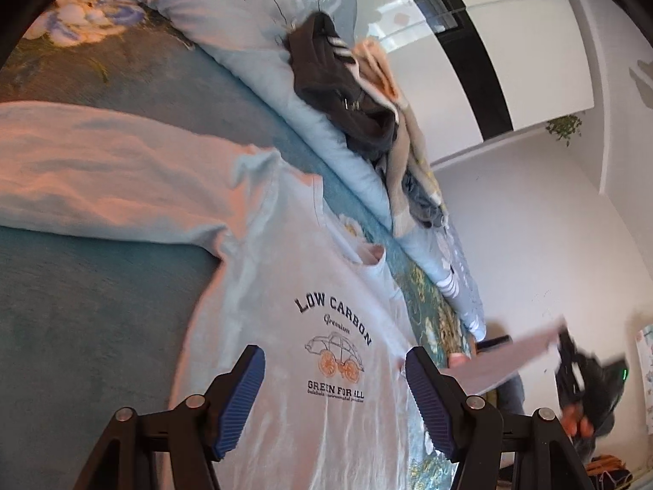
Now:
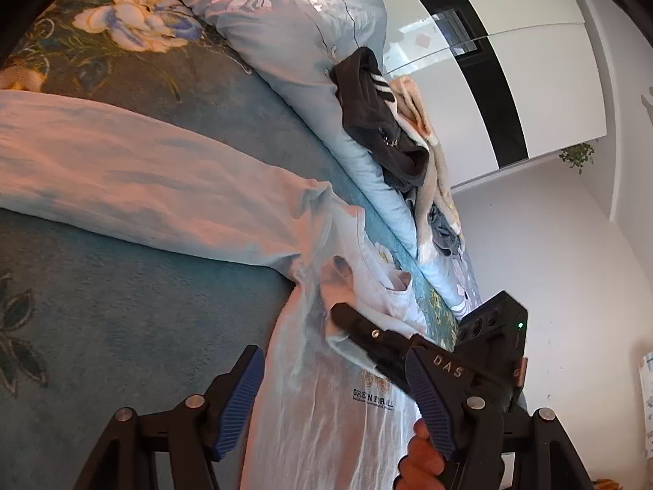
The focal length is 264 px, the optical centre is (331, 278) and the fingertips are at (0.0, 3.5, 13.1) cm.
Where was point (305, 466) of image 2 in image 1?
[246, 474]
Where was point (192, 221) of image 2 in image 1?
[99, 202]
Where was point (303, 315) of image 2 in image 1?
[231, 297]
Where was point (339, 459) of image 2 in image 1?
[293, 463]
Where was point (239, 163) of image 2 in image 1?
[164, 136]
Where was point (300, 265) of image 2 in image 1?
[227, 239]
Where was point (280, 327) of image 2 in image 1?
[200, 312]
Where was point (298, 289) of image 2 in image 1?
[223, 267]
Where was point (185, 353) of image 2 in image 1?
[89, 345]
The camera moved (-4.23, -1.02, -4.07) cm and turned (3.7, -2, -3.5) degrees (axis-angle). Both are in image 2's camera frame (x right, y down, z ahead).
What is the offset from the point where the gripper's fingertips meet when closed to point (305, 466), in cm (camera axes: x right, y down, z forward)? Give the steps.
Same point in image 1: (246, 474)
Lens distortion: too large to triangulate
Depth ≈ 17.0 cm
Right of the camera ≈ -2.1 cm
Down from the camera ≈ 14.9 cm
Offset = (right, down, depth) - fingertips = (-2.1, 14.9, 17.0) - (0.0, 3.5, 13.1) = (-2.1, 11.4, 3.9) cm
Between the fingers? no
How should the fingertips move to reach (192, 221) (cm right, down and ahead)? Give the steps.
Same point in image 1: (99, 202)
Lens distortion: too large to triangulate
Depth ≈ 16.2 cm
Right of the camera ≈ -9.7 cm
Down from the camera ≈ -4.0 cm
Offset = (right, down, depth) - fingertips = (-9.7, -4.0, 16.2) - (0.0, 3.5, 13.1) = (-9.7, -7.5, 3.1) cm
Between the fingers? no
